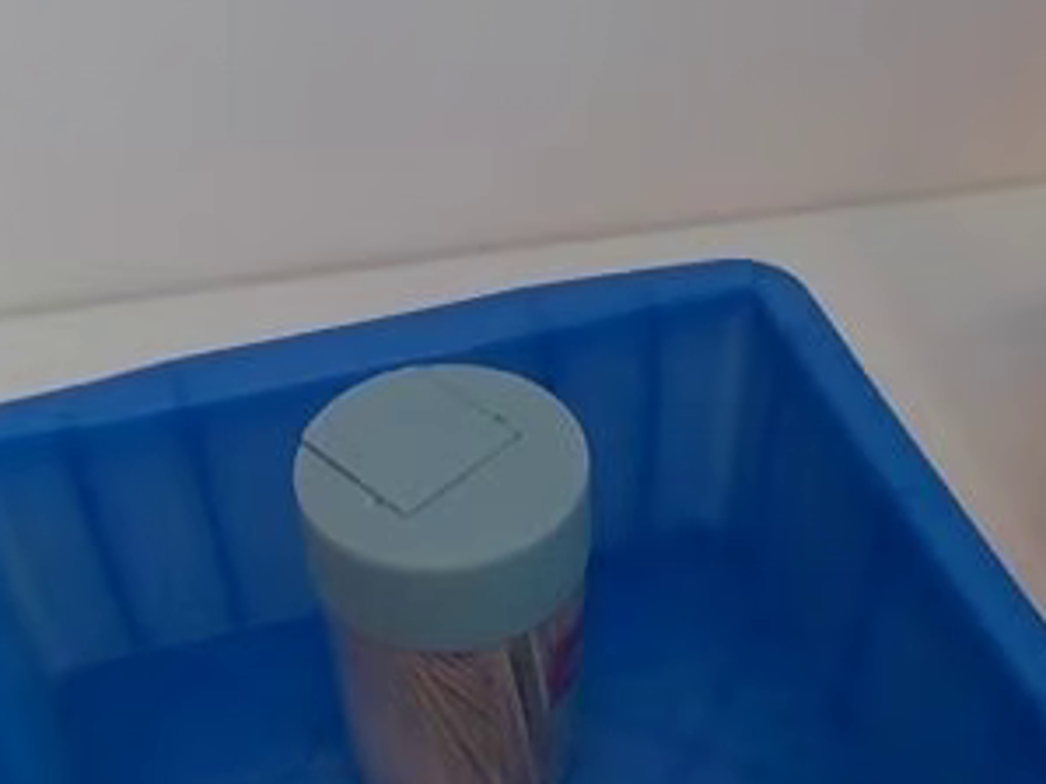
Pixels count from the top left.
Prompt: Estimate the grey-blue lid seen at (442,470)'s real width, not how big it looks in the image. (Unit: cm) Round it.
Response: 4 centimetres

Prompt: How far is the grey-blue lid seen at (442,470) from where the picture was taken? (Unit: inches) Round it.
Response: 9 inches

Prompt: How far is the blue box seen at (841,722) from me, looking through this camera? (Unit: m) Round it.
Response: 0.27 metres

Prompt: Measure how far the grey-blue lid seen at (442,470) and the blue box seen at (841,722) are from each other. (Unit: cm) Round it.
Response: 11 centimetres

